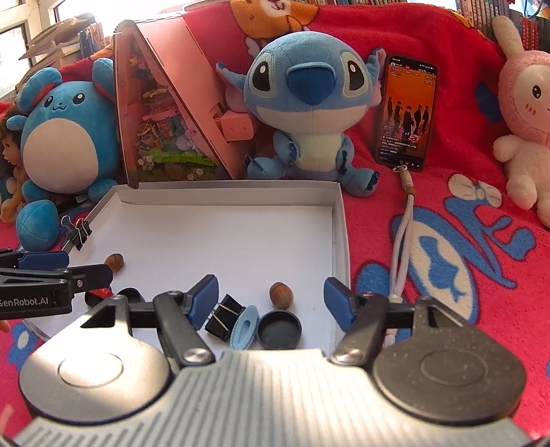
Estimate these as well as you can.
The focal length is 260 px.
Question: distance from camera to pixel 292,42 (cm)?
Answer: 22.3 cm

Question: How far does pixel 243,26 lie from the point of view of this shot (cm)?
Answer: 28.9 cm

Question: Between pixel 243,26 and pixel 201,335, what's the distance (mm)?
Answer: 382 mm

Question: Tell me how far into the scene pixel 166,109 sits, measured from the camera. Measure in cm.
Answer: 28.8 cm

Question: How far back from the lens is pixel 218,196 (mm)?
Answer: 303 mm

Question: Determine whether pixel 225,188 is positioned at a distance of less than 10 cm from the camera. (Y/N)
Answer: N

